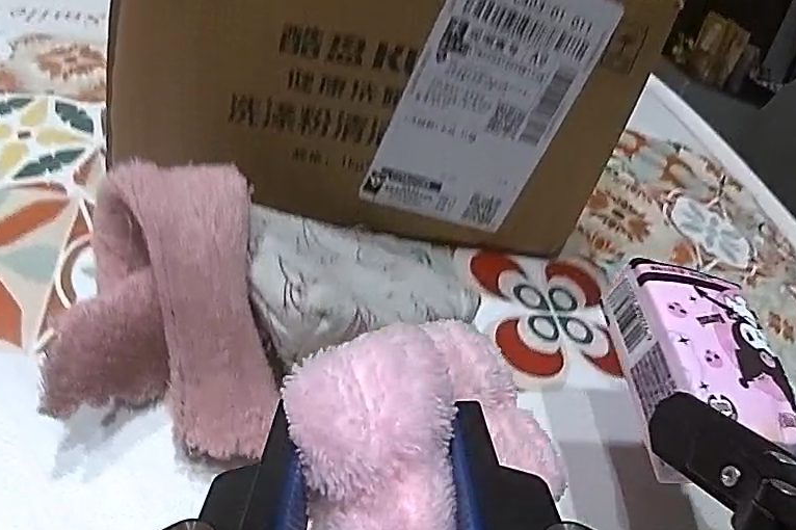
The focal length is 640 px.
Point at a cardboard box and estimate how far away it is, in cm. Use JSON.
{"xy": [376, 82], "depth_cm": 25.3}
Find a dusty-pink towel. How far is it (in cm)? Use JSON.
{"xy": [168, 300], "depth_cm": 18.9}
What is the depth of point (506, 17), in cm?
24.0
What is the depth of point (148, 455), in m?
0.191
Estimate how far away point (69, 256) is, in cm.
24.7
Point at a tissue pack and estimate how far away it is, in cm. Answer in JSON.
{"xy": [709, 352], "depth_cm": 17.5}
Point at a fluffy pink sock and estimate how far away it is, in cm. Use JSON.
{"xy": [387, 477], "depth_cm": 10.3}
